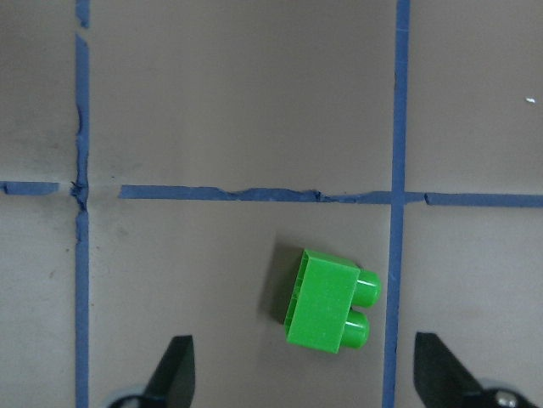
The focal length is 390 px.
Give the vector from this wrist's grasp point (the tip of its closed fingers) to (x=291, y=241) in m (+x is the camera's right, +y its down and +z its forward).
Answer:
(0.002, -0.030, 0.140)

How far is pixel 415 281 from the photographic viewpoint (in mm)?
306

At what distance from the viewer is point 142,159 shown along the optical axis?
0.964 feet

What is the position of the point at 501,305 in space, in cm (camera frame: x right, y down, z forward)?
(18.1, 7.9, 31.0)

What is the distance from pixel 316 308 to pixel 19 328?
0.741 feet

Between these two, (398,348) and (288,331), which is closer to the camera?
(288,331)

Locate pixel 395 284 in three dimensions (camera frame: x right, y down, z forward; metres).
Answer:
(0.095, 0.061, 0.305)

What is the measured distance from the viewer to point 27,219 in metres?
0.294

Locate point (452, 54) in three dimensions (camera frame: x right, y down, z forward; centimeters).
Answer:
(13.6, -11.3, 29.6)

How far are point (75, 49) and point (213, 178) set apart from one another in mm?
137

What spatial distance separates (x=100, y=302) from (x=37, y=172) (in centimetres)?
10.7

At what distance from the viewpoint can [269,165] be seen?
0.971 feet

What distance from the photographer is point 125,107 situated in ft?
0.955

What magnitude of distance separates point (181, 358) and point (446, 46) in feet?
0.938

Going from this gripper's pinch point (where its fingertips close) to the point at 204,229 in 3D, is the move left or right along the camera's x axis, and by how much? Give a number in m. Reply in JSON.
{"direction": "left", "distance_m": 0.063}

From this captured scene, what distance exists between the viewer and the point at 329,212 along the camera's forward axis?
0.984 ft

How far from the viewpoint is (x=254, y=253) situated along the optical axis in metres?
0.300

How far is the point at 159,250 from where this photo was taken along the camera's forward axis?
11.75 inches

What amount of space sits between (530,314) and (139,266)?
1.013 ft

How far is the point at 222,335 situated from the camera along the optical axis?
0.304 metres

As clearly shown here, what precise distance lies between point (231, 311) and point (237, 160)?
0.116m

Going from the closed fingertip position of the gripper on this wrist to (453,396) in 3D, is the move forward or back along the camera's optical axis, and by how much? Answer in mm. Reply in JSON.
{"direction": "back", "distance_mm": 39}

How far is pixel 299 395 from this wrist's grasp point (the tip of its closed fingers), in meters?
0.175
